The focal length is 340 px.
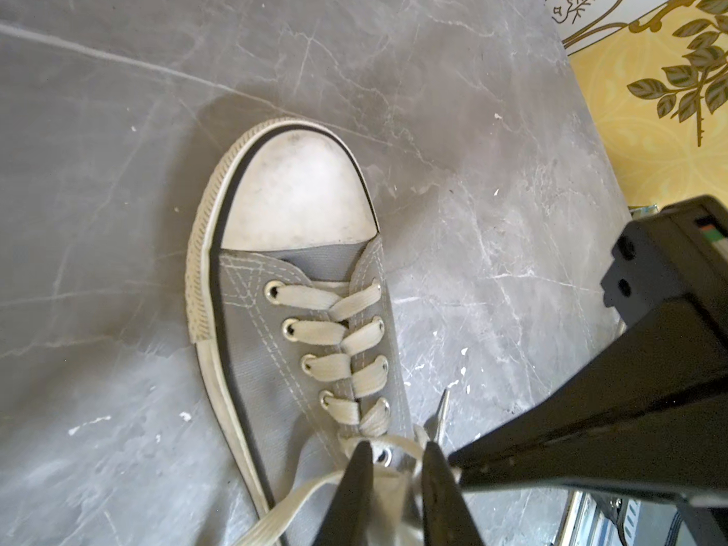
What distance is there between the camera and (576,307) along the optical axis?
33.9 centimetres

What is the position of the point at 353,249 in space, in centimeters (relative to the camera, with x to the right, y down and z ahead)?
(-0.4, -1.0, 15.6)

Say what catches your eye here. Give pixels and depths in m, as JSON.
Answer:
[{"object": "shoe", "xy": [249, 350], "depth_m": 0.142}, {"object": "sneaker", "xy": [301, 314], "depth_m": 0.143}, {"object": "bench", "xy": [58, 128], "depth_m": 0.141}]

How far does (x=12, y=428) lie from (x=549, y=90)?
45.1cm

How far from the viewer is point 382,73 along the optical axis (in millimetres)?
229

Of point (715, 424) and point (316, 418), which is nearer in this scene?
point (715, 424)

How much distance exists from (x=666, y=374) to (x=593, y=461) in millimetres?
28

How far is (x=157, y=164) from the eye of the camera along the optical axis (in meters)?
0.16

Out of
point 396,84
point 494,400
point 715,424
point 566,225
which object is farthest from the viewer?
point 566,225

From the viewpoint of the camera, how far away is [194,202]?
16.3cm

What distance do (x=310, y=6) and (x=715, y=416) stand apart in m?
0.25

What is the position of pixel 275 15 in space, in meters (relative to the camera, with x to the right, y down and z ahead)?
(-0.048, -0.133, 0.192)

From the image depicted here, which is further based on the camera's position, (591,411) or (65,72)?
(65,72)

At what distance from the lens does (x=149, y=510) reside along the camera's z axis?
14.6 centimetres

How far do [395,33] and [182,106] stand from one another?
0.510 ft

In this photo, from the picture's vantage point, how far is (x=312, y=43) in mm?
202

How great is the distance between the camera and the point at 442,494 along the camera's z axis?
73mm

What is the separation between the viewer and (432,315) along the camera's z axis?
23.4cm
